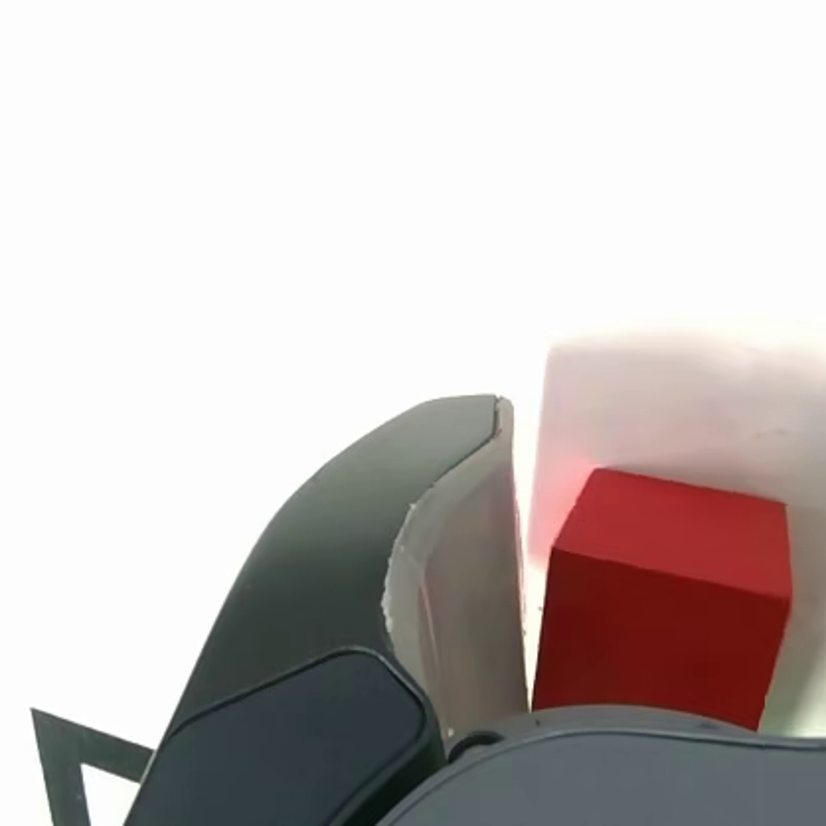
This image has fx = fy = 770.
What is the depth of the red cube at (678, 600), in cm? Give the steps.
Real size: about 3.9 cm
Opposite edges: (546, 585), (789, 614)
Size in pixels = sqrt((789 - 546)^2 + (614 - 585)^2) = 245 px
Depth = focal length * real size / size in pixels = 770 * 3.9 / 245 = 12.3 cm
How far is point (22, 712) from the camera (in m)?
0.26
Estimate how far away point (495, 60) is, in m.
0.14
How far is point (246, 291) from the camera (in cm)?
17.8
